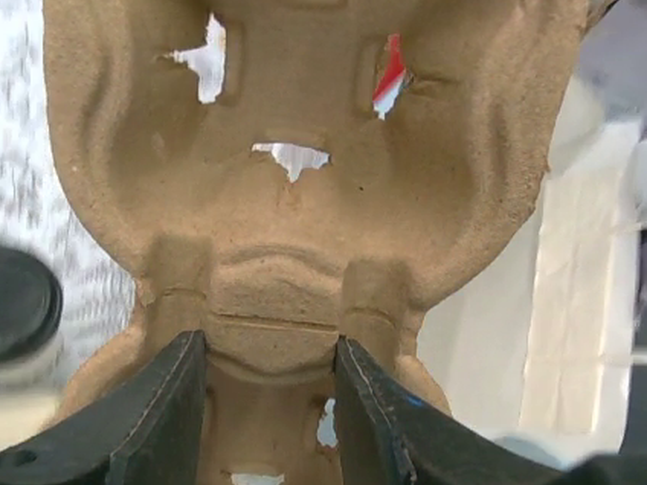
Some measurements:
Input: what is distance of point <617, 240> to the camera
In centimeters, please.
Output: 48.8 cm or so.
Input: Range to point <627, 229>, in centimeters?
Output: Looks like 49.5 cm.
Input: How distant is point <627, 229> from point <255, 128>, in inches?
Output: About 16.6 in, straight-line.
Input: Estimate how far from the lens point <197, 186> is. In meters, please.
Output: The depth is 0.149 m.
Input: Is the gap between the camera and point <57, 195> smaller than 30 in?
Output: yes
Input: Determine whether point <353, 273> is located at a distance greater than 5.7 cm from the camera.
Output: yes
